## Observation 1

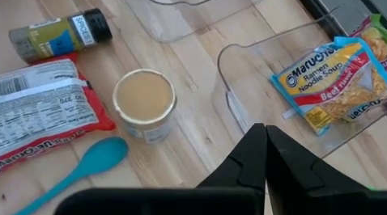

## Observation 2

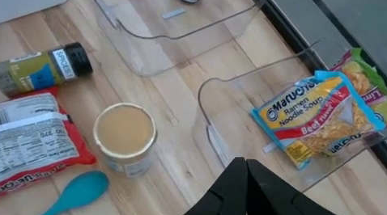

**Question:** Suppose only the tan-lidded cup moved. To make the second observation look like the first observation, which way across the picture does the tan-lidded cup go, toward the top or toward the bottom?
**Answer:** Toward the top.

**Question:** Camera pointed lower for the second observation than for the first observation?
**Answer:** No.

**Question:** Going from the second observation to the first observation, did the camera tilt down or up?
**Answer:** Down.

